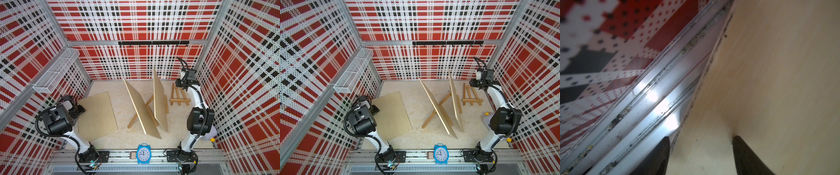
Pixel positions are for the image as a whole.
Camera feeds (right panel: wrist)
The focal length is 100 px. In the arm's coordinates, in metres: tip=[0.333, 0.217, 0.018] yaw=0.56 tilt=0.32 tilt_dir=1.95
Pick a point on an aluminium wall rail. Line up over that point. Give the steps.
Aluminium wall rail: at (650, 98)
Spot straight below the gripper: (701, 138)
Gap right in the picture ≈ -0.071 m
Gap up in the picture ≈ 0.027 m
Picture right, in the arm's axes = (cos(yaw), sin(yaw)) = (cos(0.56), sin(0.56)) = (0.847, 0.531)
Picture up, in the arm's axes = (-sin(yaw), cos(yaw)) = (-0.531, 0.847)
Move = gap right × picture right + gap up × picture up = -0.071 × (0.847, 0.531) + 0.027 × (-0.531, 0.847) = (-0.074, -0.015) m
Target = tip + move = (0.333, 0.217) + (-0.074, -0.015) = (0.259, 0.202) m
Length of the move = √((-0.074)² + (-0.015)²) = 0.076 m
Lined up already (within 0.02 m)? 0.076 ≥ 0.02, so no
